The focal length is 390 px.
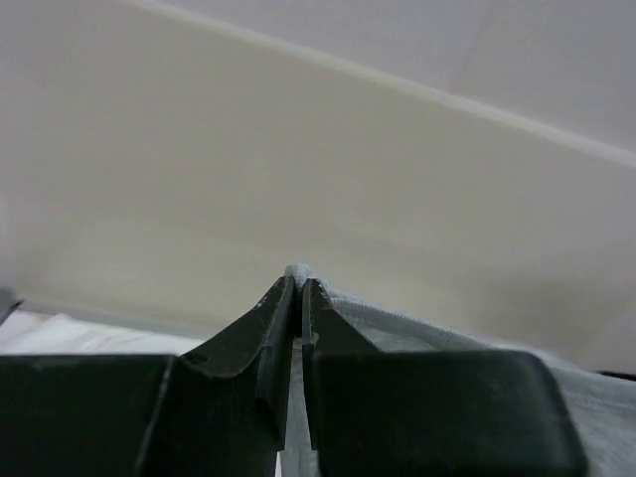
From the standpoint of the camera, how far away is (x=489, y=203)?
62.8 centimetres

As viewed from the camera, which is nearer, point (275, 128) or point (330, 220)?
point (275, 128)

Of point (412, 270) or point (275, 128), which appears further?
point (412, 270)

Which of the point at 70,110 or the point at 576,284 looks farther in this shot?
the point at 576,284

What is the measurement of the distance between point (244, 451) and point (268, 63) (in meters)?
0.522

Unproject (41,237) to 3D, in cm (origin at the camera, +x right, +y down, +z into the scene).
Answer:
(-45.9, -1.2, 65.3)

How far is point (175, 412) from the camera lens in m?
0.035

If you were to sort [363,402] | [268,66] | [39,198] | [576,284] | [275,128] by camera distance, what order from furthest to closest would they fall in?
1. [576,284]
2. [39,198]
3. [275,128]
4. [268,66]
5. [363,402]

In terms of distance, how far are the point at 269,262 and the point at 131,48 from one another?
0.377 meters

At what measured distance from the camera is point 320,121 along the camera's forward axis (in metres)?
0.548

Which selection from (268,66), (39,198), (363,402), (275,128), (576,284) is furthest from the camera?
(576,284)

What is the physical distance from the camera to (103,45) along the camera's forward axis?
0.490 meters

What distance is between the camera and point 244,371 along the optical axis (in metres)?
0.064

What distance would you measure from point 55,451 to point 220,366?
15 millimetres

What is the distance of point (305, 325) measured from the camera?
3.89 inches

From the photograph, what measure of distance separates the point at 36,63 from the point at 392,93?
1.552 ft

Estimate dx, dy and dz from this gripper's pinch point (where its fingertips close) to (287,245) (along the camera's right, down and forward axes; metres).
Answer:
(-0.034, -0.013, 0.514)

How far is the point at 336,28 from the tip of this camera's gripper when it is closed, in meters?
0.455

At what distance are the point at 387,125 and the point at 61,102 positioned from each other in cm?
45.5

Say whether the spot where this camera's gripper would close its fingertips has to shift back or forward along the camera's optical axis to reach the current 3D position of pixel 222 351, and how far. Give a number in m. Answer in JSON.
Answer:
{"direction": "back", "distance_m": 0.069}

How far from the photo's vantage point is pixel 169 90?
521mm

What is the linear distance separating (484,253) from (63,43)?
0.711 meters

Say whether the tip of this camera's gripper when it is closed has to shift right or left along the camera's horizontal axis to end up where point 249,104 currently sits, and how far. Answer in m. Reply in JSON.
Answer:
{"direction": "left", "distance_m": 0.079}

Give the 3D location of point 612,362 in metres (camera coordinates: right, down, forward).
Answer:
(0.618, 0.242, 0.785)

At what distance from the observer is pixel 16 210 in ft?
2.045

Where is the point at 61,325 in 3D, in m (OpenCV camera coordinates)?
(-0.434, 0.141, 0.667)

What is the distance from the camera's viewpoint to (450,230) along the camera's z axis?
65.4 cm
